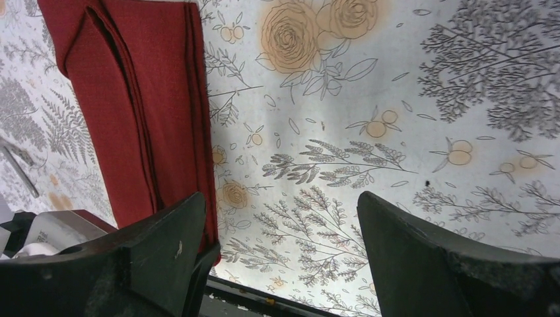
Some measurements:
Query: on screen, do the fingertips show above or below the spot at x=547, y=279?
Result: In the shot, the fingertips are above the spot at x=547, y=279.
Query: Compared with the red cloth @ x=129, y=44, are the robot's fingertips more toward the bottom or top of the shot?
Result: The robot's fingertips are nearer the bottom of the shot than the red cloth @ x=129, y=44.
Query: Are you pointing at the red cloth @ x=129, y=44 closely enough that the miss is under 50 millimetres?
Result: No
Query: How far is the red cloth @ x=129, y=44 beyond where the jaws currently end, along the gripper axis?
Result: That'd be 0.135 metres.
